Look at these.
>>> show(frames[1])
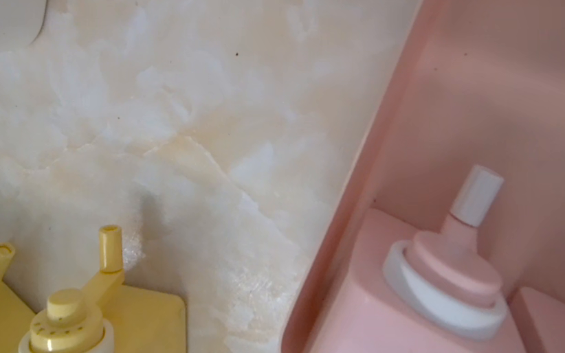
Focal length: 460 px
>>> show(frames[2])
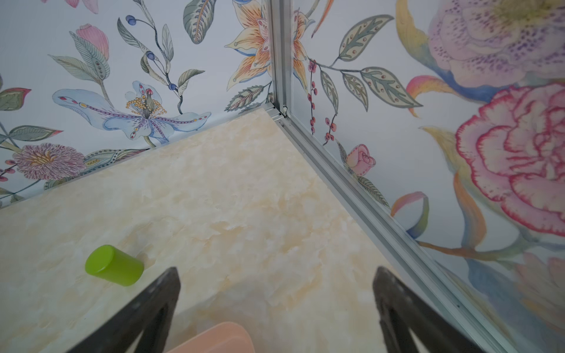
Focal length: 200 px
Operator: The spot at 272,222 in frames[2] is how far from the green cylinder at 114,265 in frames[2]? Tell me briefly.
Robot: Best guess: 188 millimetres.
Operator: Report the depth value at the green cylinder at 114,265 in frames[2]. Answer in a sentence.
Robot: It's about 219 millimetres away.
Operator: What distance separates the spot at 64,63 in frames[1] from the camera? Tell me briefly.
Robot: Looks like 228 millimetres.
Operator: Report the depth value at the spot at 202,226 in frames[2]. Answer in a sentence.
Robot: I'd say 291 millimetres.
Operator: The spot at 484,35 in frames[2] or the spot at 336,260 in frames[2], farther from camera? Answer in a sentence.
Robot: The spot at 336,260 in frames[2] is farther.
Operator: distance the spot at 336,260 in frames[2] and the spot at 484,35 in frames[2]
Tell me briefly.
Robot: 244 millimetres or so.
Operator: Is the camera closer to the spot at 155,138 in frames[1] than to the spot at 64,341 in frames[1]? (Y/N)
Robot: N
